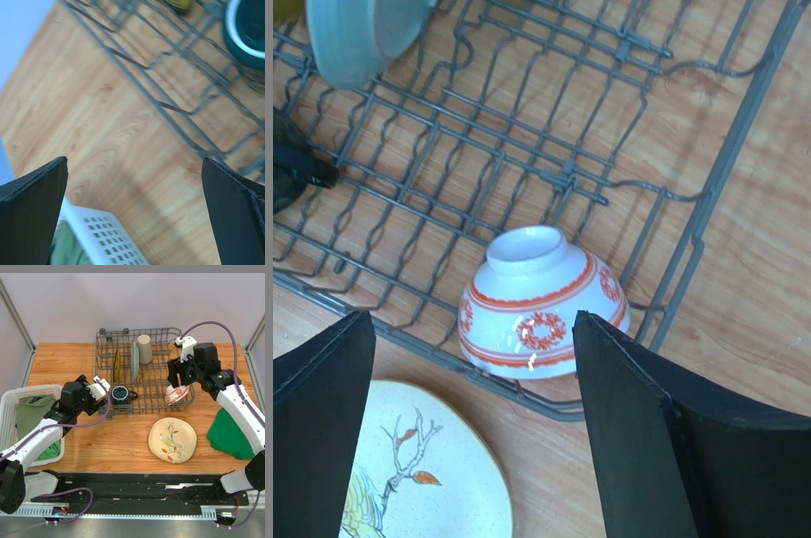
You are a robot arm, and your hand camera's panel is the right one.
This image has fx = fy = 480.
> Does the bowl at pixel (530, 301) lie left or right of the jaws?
Right
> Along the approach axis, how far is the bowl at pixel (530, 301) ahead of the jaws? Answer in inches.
3.1 inches
